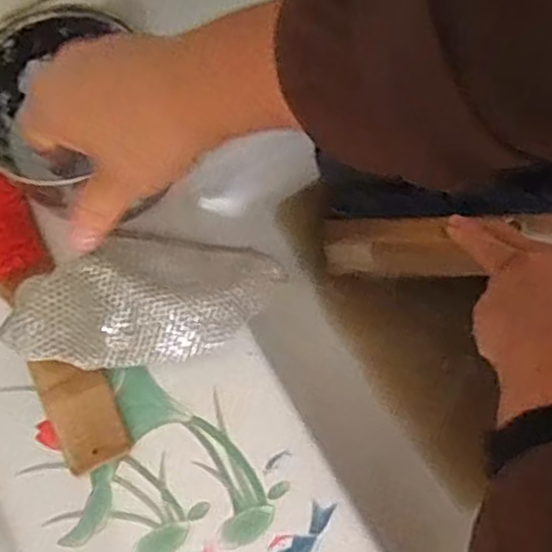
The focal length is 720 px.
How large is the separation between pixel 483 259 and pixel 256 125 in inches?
8.12

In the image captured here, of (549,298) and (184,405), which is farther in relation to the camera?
(184,405)

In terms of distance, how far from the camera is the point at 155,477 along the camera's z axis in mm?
398

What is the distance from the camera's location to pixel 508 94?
23.8 centimetres

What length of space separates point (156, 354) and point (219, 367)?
38 mm

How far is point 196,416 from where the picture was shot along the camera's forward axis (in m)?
0.405

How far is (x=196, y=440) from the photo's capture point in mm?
401

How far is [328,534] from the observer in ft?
1.260

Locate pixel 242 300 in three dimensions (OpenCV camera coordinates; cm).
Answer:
(-1.8, 1.4, 40.0)

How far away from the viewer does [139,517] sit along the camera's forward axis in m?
0.394

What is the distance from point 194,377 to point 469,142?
8.61 inches

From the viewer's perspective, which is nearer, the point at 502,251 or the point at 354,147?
the point at 354,147

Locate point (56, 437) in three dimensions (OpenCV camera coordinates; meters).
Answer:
(-0.119, 0.088, 0.405)

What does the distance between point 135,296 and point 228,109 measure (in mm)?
130

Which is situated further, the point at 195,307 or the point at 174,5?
the point at 174,5

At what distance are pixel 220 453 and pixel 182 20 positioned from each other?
268 millimetres

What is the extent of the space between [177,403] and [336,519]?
0.107 meters

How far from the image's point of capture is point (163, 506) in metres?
0.395

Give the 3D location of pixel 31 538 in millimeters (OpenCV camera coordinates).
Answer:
(-125, 136, 386)

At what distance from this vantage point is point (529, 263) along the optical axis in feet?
1.275

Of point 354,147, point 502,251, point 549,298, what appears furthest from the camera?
point 502,251

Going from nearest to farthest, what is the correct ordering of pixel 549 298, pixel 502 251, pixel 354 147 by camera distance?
1. pixel 354 147
2. pixel 549 298
3. pixel 502 251

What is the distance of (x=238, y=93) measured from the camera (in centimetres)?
29.7
